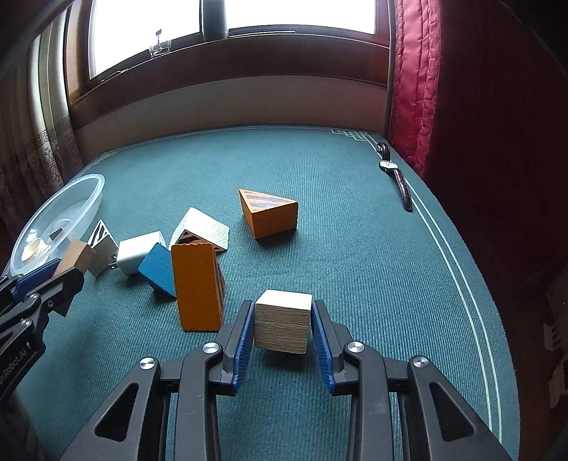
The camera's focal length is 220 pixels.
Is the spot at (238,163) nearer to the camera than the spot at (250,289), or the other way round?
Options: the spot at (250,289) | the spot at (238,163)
the spot at (250,289)

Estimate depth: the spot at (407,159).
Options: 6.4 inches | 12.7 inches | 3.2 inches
12.7 inches

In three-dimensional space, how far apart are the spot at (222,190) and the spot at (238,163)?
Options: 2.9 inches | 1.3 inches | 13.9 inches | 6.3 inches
2.9 inches

